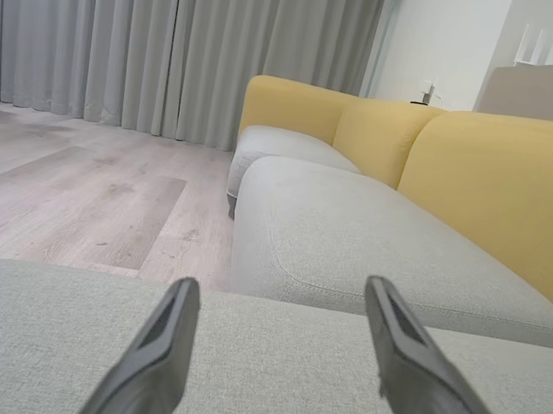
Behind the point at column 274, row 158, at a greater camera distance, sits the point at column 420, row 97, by 3 feet.
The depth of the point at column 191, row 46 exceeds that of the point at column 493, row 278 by 9 feet.
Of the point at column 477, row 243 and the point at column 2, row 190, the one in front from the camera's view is the point at column 477, row 243.
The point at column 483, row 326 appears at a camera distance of 2 feet.
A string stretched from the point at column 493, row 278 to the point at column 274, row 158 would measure 3 feet.
